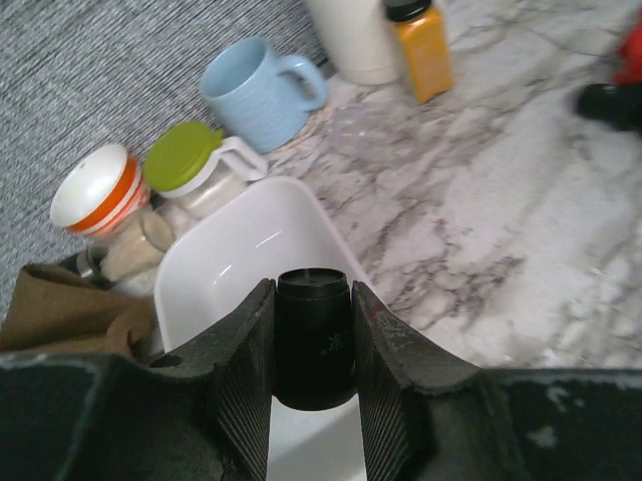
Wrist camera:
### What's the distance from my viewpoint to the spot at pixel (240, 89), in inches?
15.0 in, roughly.

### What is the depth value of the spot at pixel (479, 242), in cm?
I'd say 31.1 cm.

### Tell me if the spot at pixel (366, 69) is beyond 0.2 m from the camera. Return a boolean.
true

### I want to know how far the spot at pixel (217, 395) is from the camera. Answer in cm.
It's roughly 6.4 cm from the lens.

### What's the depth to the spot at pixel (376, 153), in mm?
The camera is 395 mm from the spot at pixel (376, 153).

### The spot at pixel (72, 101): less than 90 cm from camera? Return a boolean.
true

